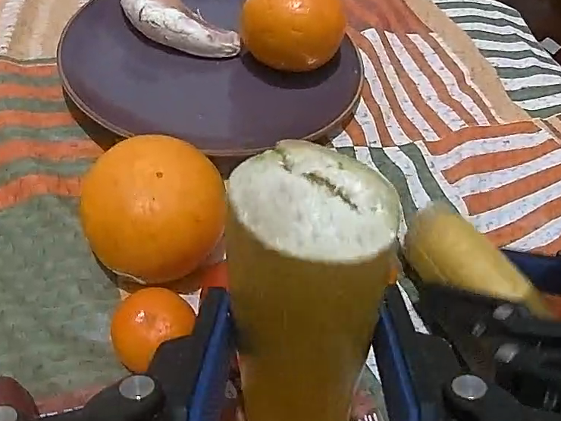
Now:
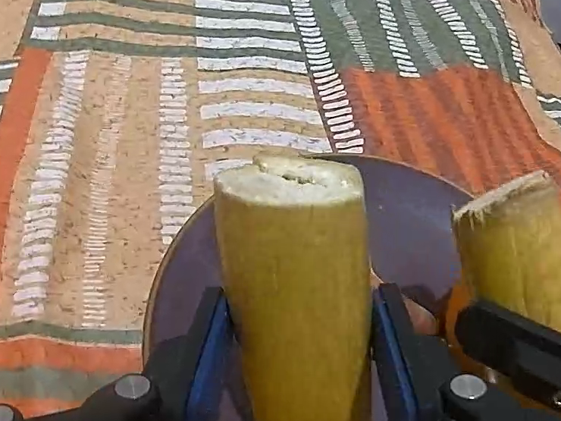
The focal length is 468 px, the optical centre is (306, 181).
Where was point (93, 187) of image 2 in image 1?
[40, 17]
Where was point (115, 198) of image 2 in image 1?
[54, 21]
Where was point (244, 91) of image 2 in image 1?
out of view
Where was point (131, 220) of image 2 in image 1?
[62, 19]
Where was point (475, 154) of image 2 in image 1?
out of view
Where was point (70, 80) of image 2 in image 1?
out of view
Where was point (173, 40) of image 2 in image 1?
out of view
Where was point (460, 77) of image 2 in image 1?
out of view
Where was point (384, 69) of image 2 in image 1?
out of view
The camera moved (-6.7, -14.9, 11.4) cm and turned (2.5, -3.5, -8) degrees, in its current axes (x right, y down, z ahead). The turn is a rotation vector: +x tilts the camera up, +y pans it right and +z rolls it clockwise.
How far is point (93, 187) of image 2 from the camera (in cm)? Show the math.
Same point in image 1: (40, 17)
Lens distortion: too large to triangulate
Depth by eye ≈ 20.8 cm
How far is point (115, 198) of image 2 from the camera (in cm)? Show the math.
Same point in image 1: (54, 21)
Lens distortion: too large to triangulate
Depth by eye ≈ 20.9 cm
